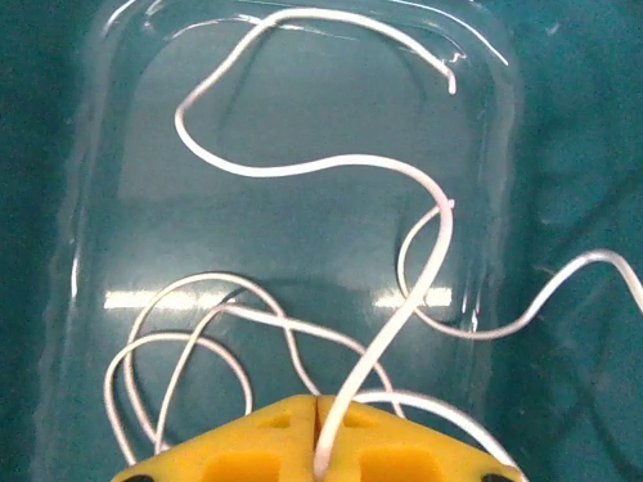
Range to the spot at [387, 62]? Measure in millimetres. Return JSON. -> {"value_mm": 156}
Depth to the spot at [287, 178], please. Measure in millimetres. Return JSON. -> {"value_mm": 156}
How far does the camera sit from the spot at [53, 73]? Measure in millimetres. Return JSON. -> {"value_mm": 140}
